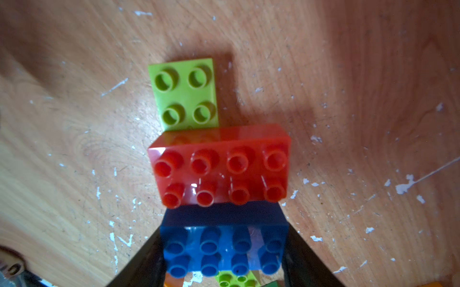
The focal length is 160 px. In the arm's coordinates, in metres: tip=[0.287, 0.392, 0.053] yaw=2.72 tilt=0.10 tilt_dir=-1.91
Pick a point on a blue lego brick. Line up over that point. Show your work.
Blue lego brick: pixel (243, 238)
Spot straight below the gripper: (226, 192)
Offset right in the image ≈ 0.009 m
Offset up in the image ≈ 0.013 m (measured parallel to the ground, though from here the point appears below the landing spot)
Image right, in the arm's axes = (cos(yaw), sin(yaw)) = (cos(2.72), sin(2.72)) = (-0.912, 0.409)
Image up, in the arm's axes = (-sin(yaw), cos(yaw)) = (-0.409, -0.912)
Move = offset right × image right + offset up × image up = 0.009 × (-0.912, 0.409) + 0.013 × (-0.409, -0.912) = (-0.014, -0.008) m
New position = tip + move = (0.287, 0.392) + (-0.014, -0.008) = (0.273, 0.384) m
Length of the move = √((-0.014)² + (-0.008)²) = 0.016 m
Lined up before the move (within 0.02 m)? 0.016 < 0.02, so yes
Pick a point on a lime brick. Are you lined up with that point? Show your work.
Lime brick: pixel (182, 81)
Spot straight below the gripper: (226, 192)
Offset right in the image ≈ -0.022 m
Offset up in the image ≈ 0.079 m
Image right, in the arm's axes = (cos(yaw), sin(yaw)) = (cos(2.72), sin(2.72)) = (-0.912, 0.409)
Image up, in the arm's axes = (-sin(yaw), cos(yaw)) = (-0.409, -0.912)
Move = offset right × image right + offset up × image up = -0.022 × (-0.912, 0.409) + 0.079 × (-0.409, -0.912) = (-0.012, -0.081) m
New position = tip + move = (0.287, 0.392) + (-0.012, -0.081) = (0.275, 0.311) m
Length of the move = √((-0.012)² + (-0.081)²) = 0.082 m
Lined up (within 0.02 m)? 0.082 ≥ 0.02, so no
